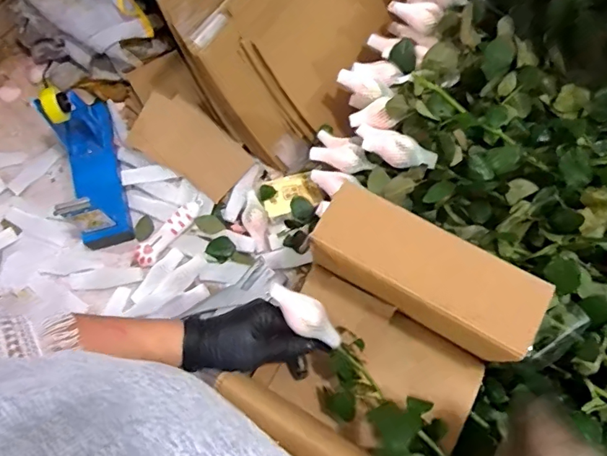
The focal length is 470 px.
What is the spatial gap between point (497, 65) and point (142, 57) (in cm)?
48.6

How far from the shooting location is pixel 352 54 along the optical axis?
2.162 feet

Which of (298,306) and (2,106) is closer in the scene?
(298,306)

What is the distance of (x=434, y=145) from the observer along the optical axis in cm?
54.2

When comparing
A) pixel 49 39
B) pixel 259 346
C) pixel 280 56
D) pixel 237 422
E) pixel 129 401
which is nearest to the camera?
pixel 129 401

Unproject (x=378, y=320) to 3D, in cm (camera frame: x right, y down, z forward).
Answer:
(8.1, 9.9, 51.0)

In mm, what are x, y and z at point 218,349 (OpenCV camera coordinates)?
(-78, 112, 436)

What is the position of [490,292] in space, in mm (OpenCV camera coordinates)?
(162, 56, 410)

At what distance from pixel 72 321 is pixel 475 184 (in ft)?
1.398

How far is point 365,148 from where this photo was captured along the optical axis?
54.4cm

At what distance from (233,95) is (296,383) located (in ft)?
1.117

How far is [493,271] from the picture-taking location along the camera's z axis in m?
0.414

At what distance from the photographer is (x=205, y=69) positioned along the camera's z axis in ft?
1.791

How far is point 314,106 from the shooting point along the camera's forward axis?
650 millimetres

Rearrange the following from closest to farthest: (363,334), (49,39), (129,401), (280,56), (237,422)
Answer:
(129,401) < (237,422) < (363,334) < (280,56) < (49,39)

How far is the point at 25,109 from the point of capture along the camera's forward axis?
0.718 m

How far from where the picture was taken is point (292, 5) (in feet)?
1.903

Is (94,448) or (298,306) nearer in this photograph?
(94,448)

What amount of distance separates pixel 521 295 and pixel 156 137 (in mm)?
495

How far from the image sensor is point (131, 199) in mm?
656

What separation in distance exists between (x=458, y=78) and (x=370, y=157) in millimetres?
148

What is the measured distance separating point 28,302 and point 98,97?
1.033ft
